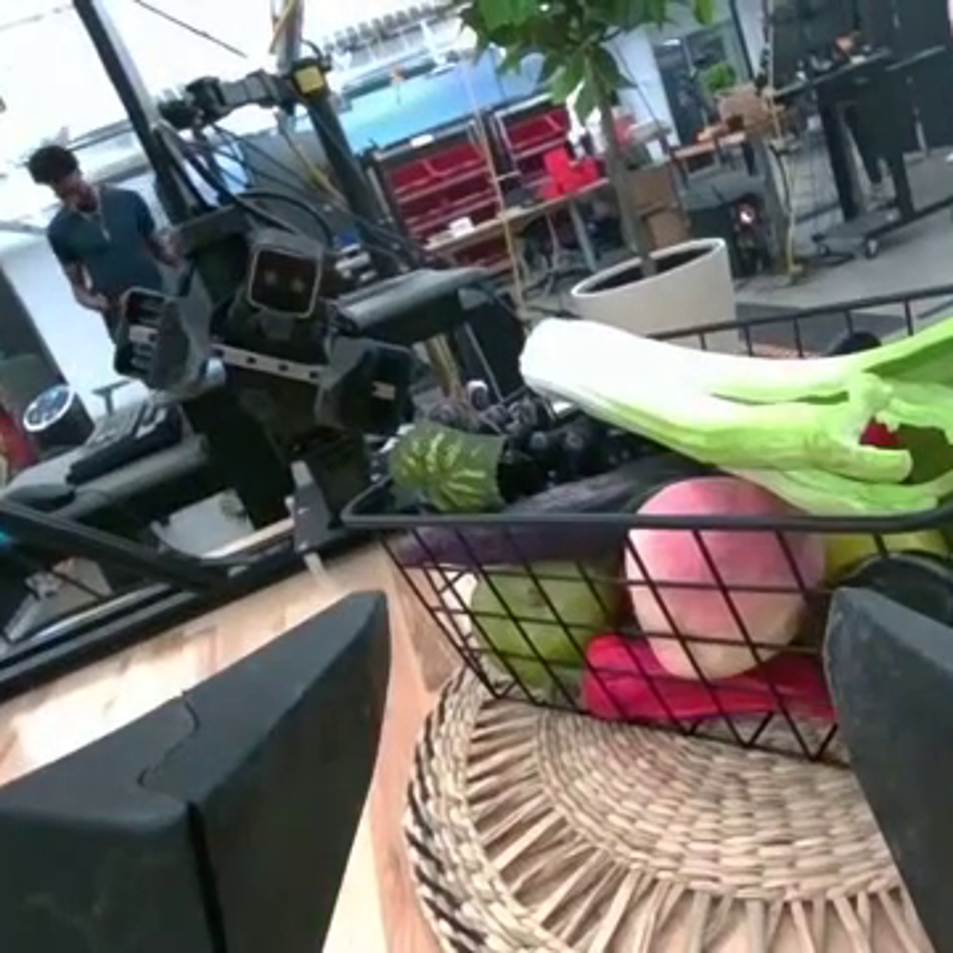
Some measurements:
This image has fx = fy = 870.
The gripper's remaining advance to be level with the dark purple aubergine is 23.4 centimeters.
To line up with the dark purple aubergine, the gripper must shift left.
